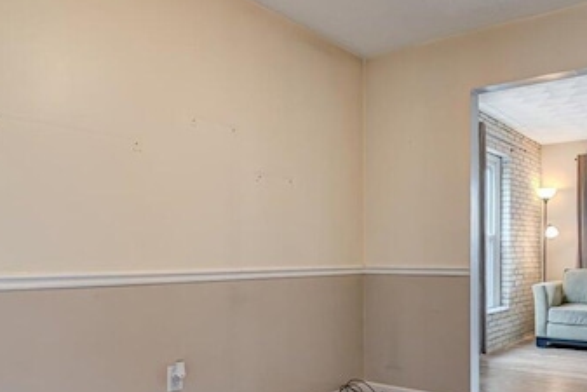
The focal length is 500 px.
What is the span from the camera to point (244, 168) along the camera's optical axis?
2942mm

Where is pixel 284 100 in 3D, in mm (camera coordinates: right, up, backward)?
(-25, 571, -3207)

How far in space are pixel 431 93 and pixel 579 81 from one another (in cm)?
153

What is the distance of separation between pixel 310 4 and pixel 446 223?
1.55 m

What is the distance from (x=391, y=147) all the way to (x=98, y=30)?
74.9 inches

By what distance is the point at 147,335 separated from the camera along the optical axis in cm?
245

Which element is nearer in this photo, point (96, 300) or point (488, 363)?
point (96, 300)

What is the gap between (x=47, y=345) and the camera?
2167mm

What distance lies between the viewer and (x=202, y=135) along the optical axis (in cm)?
277

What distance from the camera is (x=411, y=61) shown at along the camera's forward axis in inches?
138

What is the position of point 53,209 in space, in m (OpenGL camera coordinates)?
(-0.94, -0.07, -2.25)

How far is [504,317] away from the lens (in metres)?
5.08

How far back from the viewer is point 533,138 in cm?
598

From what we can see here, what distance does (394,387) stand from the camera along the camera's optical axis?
3300 mm

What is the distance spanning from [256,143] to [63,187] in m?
1.07

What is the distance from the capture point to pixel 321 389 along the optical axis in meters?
3.18

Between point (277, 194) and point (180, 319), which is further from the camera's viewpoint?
point (277, 194)

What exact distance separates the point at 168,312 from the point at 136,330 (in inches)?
6.5

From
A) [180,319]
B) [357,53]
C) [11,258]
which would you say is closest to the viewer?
[11,258]

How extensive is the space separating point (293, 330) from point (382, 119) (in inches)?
64.3

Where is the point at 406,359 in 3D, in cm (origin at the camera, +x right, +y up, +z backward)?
(78, -114, -327)

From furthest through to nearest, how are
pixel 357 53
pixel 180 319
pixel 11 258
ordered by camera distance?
1. pixel 357 53
2. pixel 180 319
3. pixel 11 258
